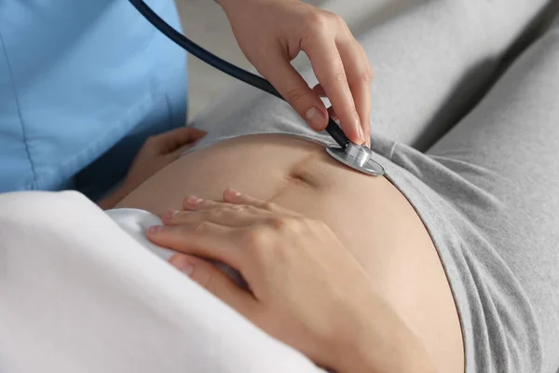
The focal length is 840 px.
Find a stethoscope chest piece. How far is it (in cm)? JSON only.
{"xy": [356, 158], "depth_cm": 59.8}
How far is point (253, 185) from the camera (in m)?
0.581
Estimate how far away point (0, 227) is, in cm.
42.7
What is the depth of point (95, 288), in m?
0.423
